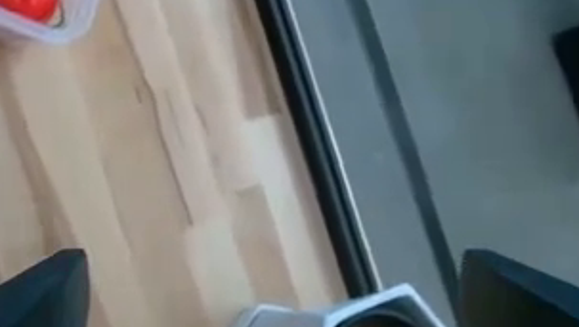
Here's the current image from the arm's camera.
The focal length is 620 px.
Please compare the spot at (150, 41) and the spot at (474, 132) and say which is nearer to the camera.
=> the spot at (150, 41)
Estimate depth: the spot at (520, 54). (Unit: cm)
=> around 245 centimeters
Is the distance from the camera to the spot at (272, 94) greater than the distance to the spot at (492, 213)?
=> no
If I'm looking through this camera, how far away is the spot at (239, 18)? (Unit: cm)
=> around 55 centimeters
